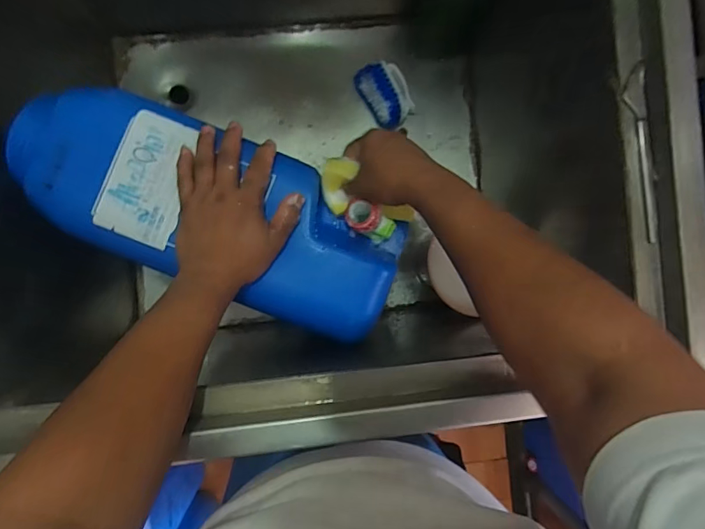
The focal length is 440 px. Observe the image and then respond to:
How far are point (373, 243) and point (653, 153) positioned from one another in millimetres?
281

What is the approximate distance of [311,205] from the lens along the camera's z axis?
1.509ft

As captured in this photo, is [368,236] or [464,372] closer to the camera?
[464,372]

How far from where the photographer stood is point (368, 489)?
320mm

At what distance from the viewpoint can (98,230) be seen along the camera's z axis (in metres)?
0.441

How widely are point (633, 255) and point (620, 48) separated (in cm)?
19.2

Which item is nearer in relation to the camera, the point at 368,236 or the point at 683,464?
the point at 683,464

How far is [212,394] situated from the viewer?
15.41 inches

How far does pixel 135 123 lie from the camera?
17.43 inches

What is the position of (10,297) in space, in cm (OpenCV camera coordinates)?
(-33.9, 3.3, 44.0)

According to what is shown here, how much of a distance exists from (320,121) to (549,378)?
61.8cm

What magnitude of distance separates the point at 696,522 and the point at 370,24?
0.788 metres

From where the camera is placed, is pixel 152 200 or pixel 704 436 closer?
pixel 704 436

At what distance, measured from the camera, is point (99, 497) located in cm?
24.7

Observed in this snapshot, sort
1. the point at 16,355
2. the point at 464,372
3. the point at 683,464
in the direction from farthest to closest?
the point at 16,355
the point at 464,372
the point at 683,464

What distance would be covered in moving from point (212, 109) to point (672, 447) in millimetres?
769

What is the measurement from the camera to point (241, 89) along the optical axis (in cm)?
75.6

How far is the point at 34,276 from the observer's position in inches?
19.28

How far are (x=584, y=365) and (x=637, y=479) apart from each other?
0.074 metres

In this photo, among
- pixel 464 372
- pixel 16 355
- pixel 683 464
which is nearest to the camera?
pixel 683 464

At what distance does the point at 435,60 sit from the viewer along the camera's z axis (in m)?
0.782

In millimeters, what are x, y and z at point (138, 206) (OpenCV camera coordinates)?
(-214, -58, 442)

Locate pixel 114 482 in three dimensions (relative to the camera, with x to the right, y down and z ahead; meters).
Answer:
(-0.137, 0.126, 0.255)
